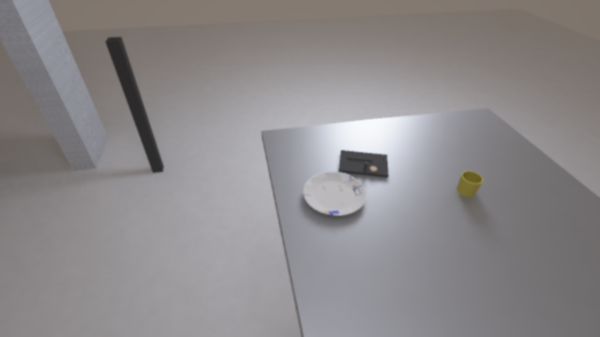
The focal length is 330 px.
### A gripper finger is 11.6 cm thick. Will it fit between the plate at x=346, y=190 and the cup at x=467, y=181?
Yes

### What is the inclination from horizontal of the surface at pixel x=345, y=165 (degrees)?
About 1°

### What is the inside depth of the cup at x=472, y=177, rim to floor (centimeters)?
About 4.5 cm

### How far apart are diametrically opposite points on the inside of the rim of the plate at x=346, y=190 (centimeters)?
About 15.2 cm

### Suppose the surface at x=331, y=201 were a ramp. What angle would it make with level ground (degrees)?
About 0°

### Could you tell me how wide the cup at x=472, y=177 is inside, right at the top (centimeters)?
About 4.5 cm

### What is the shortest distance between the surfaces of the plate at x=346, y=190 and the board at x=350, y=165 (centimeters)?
About 1.4 cm

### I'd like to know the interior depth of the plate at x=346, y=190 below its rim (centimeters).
About 1.0 cm

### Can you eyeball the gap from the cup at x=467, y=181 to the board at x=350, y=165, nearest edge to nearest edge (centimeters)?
About 17.7 cm

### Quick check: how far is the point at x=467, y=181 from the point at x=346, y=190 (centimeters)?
About 30.2 cm

